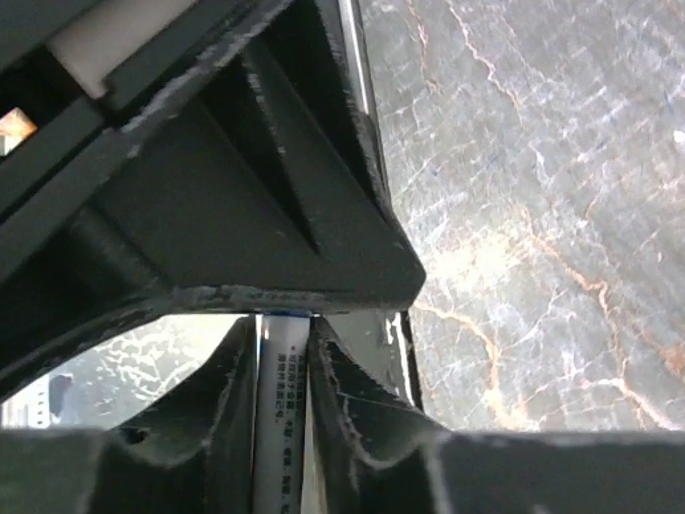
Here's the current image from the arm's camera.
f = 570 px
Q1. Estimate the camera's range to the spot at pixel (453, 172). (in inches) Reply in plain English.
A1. In this image, the depth of the spot at pixel (453, 172) is roughly 14.1 inches.

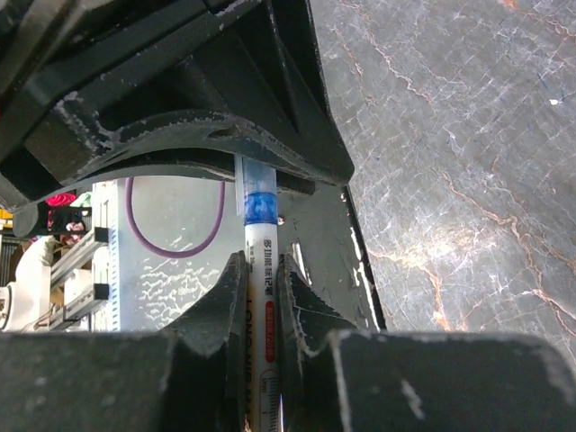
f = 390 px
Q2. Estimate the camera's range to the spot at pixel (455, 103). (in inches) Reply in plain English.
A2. In this image, the depth of the spot at pixel (455, 103) is roughly 11.9 inches.

